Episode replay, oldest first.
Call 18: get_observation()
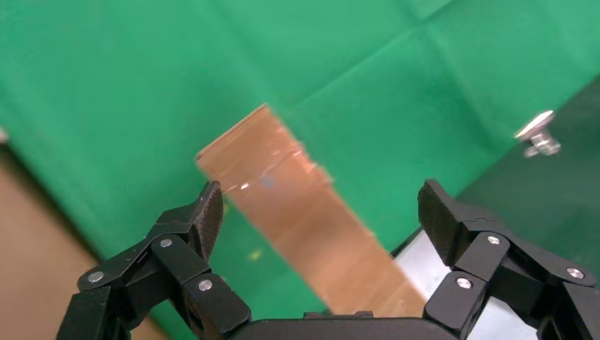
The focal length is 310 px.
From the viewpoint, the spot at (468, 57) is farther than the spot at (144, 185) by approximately 10.3 centimeters.
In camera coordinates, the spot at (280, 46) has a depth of 41.2 centimeters.
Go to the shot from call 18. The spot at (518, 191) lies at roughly 55.8 centimeters from the camera.
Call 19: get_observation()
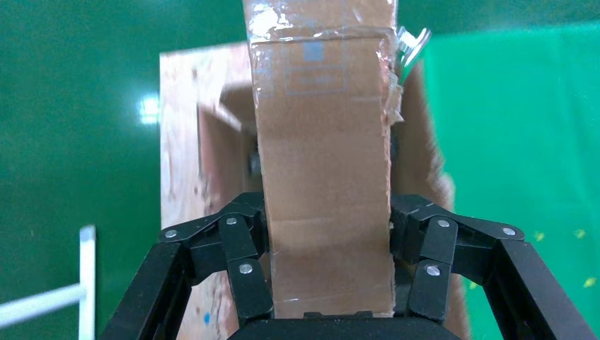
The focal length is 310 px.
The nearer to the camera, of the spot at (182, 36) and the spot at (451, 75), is the spot at (451, 75).
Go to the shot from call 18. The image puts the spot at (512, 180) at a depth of 55.1 centimeters.
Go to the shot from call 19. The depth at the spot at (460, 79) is 51.1 centimeters.
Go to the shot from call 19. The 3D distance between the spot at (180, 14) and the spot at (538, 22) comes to 66.1 centimeters.
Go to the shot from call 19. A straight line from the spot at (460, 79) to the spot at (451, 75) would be 1.6 centimeters long.
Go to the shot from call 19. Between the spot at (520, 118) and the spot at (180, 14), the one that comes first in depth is the spot at (520, 118).
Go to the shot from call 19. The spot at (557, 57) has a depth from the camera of 49.6 centimeters.
